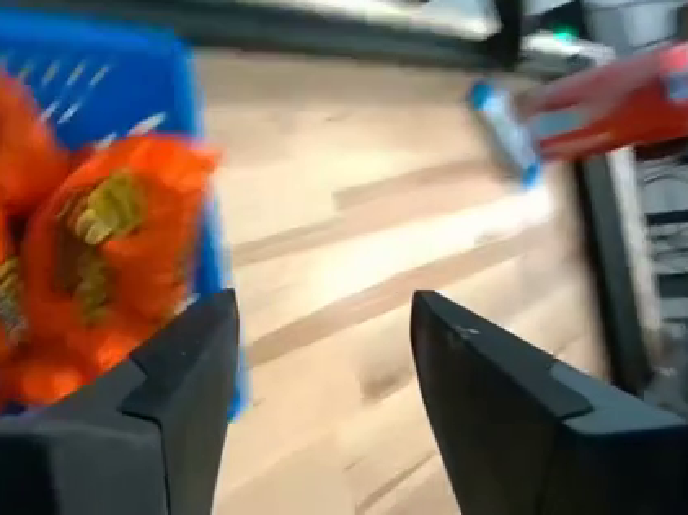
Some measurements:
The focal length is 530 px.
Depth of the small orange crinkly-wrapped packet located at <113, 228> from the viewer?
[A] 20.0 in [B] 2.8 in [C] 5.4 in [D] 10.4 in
[C]
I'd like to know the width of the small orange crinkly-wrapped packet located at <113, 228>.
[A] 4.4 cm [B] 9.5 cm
[A]
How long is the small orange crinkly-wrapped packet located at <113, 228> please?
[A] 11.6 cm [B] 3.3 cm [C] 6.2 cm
[C]
